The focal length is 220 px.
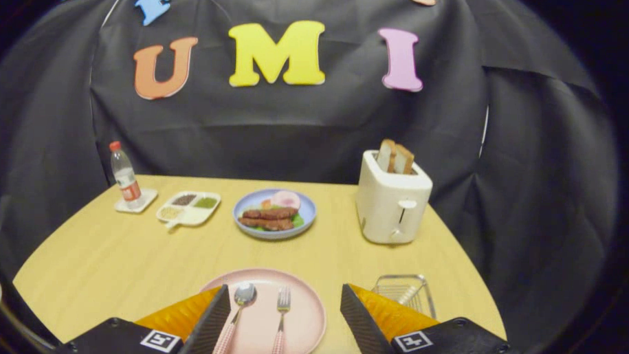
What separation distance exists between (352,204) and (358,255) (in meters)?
0.228

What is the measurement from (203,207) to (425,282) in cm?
55.3

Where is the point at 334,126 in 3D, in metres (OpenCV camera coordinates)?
(0.073, -0.208, 0.772)

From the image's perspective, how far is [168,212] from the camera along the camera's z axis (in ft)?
1.564

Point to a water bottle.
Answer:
(126, 178)

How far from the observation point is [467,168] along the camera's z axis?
78.4 cm

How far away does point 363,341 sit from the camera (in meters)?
0.080

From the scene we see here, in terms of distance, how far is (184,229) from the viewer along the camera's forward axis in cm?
44.9

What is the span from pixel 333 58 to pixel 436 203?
804 millimetres

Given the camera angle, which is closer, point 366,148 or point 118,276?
point 118,276

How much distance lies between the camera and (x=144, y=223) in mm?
439

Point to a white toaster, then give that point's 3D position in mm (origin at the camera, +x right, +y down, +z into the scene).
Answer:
[392, 202], at (153, 54, 409)

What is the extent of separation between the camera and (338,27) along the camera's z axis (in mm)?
637

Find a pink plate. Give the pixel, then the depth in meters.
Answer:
(301, 313), 0.266 meters

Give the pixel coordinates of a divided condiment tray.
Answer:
(189, 207)

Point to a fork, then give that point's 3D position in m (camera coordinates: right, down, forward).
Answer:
(280, 331), at (-0.041, 0.242, 0.228)

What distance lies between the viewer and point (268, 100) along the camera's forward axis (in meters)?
0.728

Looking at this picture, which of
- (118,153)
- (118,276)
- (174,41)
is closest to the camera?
(118,276)

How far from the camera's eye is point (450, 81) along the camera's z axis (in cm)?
67.7

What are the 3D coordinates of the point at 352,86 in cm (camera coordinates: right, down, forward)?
(14.3, -36.9, 72.3)

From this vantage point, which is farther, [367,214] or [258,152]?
[258,152]

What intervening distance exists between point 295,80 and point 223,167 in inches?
18.03

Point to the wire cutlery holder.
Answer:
(405, 291)
